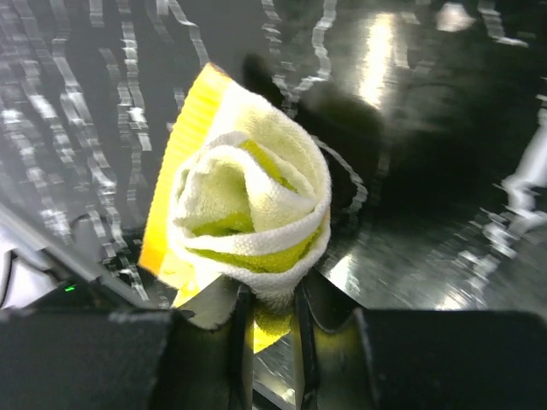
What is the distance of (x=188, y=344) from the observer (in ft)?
0.14

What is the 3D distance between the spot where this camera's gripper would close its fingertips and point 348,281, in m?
0.04

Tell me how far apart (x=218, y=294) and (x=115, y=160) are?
18.1 cm

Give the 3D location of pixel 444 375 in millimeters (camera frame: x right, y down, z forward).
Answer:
(15, 15, 30)

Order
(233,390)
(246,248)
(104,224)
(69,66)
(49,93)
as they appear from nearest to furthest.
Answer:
(233,390) → (246,248) → (69,66) → (49,93) → (104,224)

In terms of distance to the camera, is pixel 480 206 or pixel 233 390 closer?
pixel 233 390

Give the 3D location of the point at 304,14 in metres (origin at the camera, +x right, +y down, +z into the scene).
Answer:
(0.009, -0.065, 0.111)

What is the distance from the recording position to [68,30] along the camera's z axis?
194mm

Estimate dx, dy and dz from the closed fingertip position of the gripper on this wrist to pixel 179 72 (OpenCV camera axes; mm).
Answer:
(-44, -84, 8)

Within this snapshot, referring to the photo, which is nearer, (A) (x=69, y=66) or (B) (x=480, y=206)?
(B) (x=480, y=206)

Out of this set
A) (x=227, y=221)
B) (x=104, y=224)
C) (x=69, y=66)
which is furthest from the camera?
(x=104, y=224)

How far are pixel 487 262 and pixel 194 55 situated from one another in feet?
0.47

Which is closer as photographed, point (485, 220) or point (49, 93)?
point (485, 220)

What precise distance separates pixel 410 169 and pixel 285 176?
43mm

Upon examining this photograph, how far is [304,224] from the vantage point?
103 millimetres

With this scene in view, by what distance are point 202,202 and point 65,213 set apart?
304 mm

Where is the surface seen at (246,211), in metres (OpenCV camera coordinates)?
(-0.011, 0.001, 0.121)

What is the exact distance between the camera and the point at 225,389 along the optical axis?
0.212 feet

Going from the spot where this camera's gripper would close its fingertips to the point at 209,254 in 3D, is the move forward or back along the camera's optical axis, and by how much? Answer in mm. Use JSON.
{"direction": "back", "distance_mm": 41}

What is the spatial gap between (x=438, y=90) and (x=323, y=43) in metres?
0.04

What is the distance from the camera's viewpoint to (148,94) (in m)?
0.18

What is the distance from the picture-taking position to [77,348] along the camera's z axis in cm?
3.1

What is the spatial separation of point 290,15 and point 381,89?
1.61 inches

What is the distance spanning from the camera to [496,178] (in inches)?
3.95

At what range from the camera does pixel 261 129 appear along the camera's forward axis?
12.9 centimetres

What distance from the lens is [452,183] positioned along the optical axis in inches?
4.27

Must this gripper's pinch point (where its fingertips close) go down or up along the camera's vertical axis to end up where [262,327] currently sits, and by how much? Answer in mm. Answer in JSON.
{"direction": "down", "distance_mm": 25}
